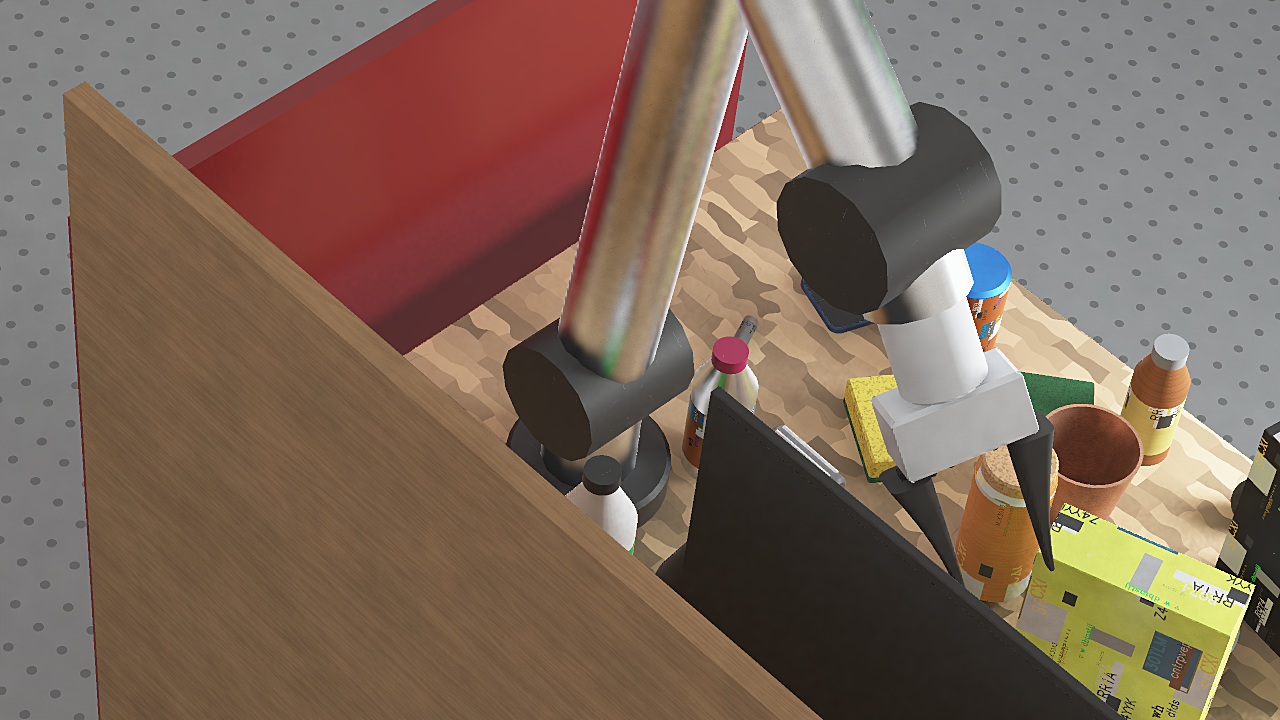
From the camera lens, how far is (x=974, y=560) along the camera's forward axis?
2738 mm

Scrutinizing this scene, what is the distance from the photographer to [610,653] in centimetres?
216.1

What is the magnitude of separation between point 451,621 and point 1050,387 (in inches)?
30.50

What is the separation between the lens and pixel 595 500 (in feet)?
8.496

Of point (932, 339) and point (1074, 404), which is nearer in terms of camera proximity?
point (932, 339)

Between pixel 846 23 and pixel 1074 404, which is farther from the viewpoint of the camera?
pixel 1074 404

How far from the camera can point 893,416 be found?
2341mm

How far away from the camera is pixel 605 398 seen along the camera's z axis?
2.658m

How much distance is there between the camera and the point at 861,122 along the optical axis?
2.247 metres

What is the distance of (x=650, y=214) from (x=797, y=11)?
1.002ft

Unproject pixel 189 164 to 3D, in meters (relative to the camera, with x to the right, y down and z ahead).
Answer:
(-0.353, -0.153, 2.610)

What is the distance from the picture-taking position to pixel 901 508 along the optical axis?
9.291 feet

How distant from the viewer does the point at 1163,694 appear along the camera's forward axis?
2.595 metres

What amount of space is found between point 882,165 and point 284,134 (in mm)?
617

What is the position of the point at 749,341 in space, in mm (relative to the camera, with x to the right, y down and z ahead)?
(96, -16, 2933)

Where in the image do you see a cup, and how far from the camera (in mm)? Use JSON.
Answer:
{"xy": [1093, 458], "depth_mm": 2846}

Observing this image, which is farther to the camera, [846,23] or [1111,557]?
[1111,557]

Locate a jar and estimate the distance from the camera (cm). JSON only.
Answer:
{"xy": [998, 530], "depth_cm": 269.7}

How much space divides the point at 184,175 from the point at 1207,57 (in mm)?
2454
